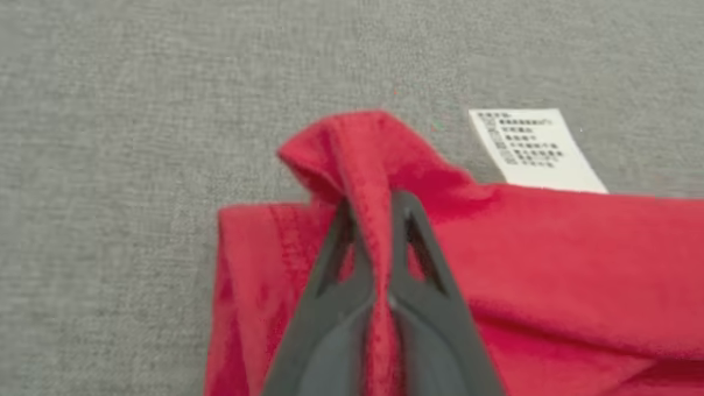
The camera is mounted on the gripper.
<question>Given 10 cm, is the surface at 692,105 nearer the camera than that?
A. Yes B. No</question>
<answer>B</answer>
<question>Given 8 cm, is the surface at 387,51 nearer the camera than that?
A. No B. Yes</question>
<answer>A</answer>
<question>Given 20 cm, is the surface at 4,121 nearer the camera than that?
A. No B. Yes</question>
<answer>B</answer>
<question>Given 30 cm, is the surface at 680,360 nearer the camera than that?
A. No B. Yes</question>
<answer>B</answer>
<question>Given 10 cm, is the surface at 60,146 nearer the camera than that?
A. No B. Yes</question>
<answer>A</answer>
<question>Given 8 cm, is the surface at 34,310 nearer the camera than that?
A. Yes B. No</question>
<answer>B</answer>
